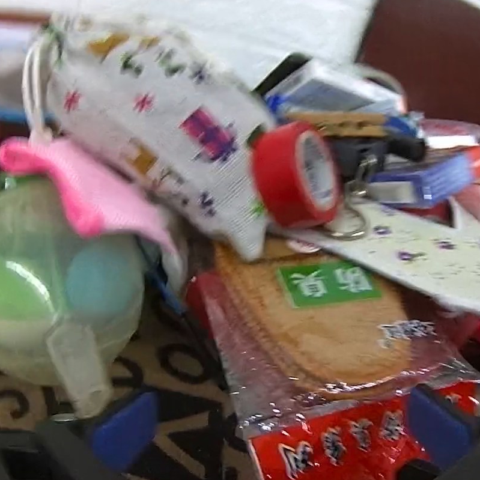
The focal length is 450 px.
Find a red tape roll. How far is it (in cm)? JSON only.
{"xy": [296, 175], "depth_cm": 18.3}
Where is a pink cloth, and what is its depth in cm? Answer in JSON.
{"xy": [86, 190], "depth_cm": 14.6}
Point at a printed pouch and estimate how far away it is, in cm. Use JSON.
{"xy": [158, 130], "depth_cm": 17.0}
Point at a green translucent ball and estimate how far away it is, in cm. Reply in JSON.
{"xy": [50, 286], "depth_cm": 14.7}
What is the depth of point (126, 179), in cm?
17.5
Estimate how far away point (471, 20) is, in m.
0.43
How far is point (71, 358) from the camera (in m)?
0.14
